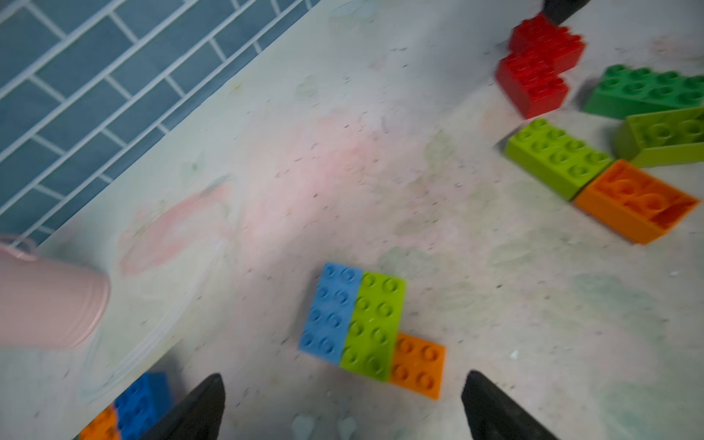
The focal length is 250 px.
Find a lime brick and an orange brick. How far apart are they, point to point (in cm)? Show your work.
Lime brick: pixel (370, 344), depth ≈ 15.9 cm
Orange brick: pixel (419, 356), depth ≈ 15.9 cm
Difference in the image plane ≈ 3.3 cm
Depth difference = 15.9 - 15.9 = 0.0 cm
Distance = sqrt(difference in the image plane^2 + depth difference^2) = sqrt(3.3^2 + 0.0^2) = 3.3 cm
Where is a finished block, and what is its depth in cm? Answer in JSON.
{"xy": [551, 154], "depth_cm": 19.4}
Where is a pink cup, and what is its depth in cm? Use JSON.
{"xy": [55, 295], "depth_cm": 25.2}
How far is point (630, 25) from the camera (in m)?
0.241
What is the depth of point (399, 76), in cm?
30.0
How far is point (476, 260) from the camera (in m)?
0.195
